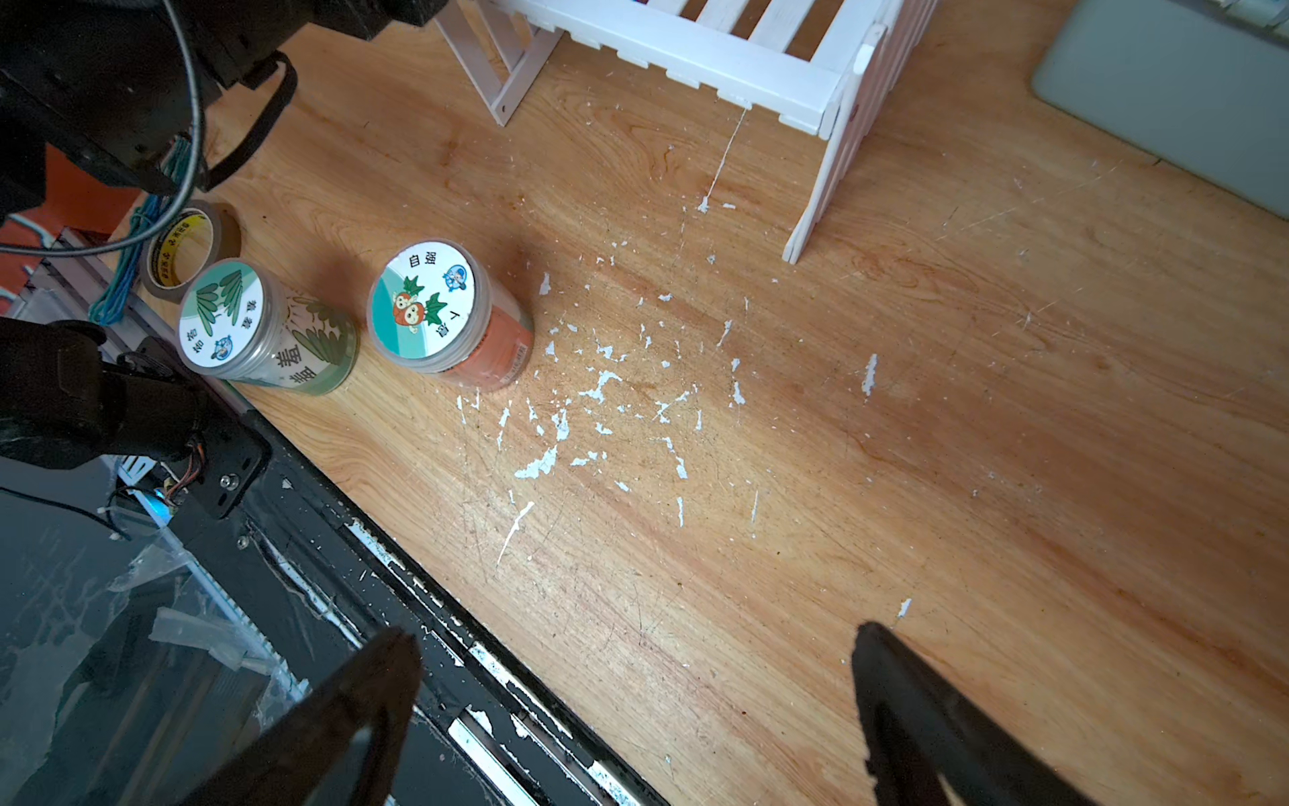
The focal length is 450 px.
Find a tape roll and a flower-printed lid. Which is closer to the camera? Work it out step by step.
Tape roll: pixel (203, 225), depth ≈ 45.8 cm
Flower-printed lid: pixel (423, 295), depth ≈ 29.4 cm
Compare the depths: 29.4 < 45.8
Closer: flower-printed lid
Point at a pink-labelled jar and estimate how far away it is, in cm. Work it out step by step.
Position in the image: (450, 326)
Endpoints: (407, 366), (491, 279)
Apparent span = √((491 − 407)² + (366 − 279)²) = 121 px
Actual span ≈ 7.5 cm
Distance = focal length × actual span ÷ apparent span = 450 × 7.5 ÷ 121 = 27.9 cm
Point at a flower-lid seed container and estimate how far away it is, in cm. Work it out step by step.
Position in the image: (257, 334)
Endpoints: (256, 383), (280, 282)
Apparent span = √((280 − 256)² + (383 − 282)²) = 104 px
Actual span ≈ 7.3 cm
Distance = focal length × actual span ÷ apparent span = 450 × 7.3 ÷ 104 = 31.6 cm
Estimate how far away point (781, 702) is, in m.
0.286
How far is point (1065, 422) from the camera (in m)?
0.283
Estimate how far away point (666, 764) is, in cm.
29.3
